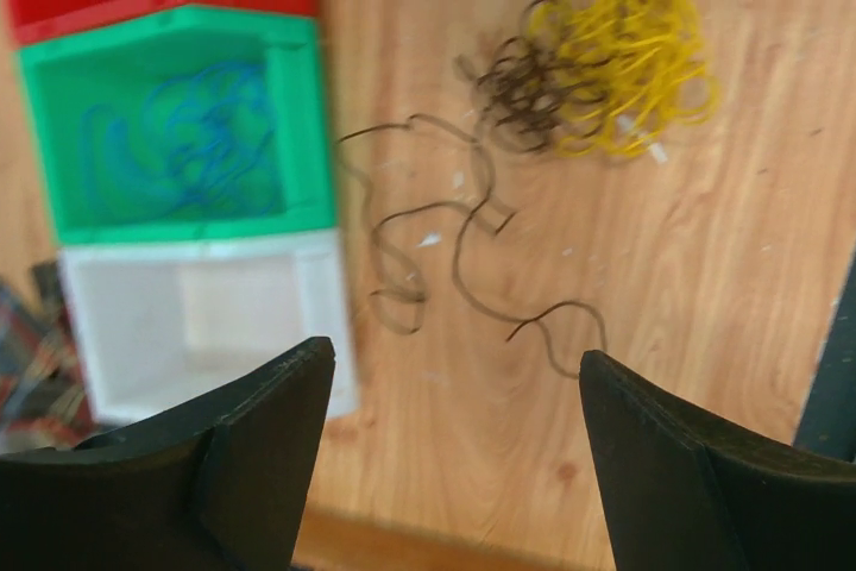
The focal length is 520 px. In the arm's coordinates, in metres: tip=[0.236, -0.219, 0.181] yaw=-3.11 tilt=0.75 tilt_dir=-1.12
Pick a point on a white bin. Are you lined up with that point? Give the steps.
White bin: pixel (190, 309)
Spot straight below the gripper: (560, 271)
Offset right in the picture ≈ -0.288 m
Offset up in the picture ≈ -0.050 m
Picture right, in the arm's axes = (cos(yaw), sin(yaw)) = (cos(-3.11), sin(-3.11)) = (-1.000, -0.032)
Picture up, in the arm's axes = (-sin(yaw), cos(yaw)) = (0.032, -1.000)
Move = offset right · picture right + offset up · picture up = -0.288 · (-1.000, -0.032) + (-0.050) · (0.032, -1.000) = (0.286, 0.059) m
New position = tip + move = (0.236, -0.219) + (0.286, 0.059) = (0.522, -0.160) m
Distance to move = √(0.286² + 0.059²) = 0.292 m
Lined up (within 0.02 m)? 0.292 ≥ 0.02, so no
